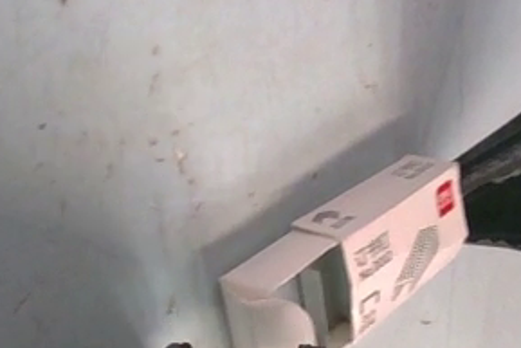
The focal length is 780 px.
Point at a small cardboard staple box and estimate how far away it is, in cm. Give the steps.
Pixel: (368, 247)
Opposite edges: (300, 220), (386, 314)
Apparent span = sqrt((386 - 300)**2 + (314 - 220)**2) = 127 px
Actual span ~ 3.2 cm
Depth = focal length * actual span / apparent span = 780 * 3.2 / 127 = 19.7 cm
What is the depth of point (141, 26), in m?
0.14
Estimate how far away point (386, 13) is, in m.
0.20
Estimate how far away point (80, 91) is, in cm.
12.9
